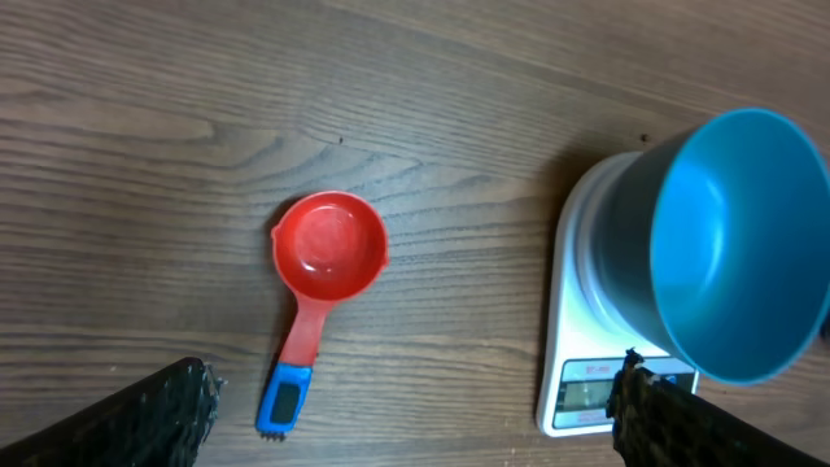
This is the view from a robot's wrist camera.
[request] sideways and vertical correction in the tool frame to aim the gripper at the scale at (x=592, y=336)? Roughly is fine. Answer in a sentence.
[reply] Shift 13 centimeters right and 13 centimeters down.
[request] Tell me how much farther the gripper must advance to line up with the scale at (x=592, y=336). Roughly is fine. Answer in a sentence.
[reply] It's 18 centimeters.
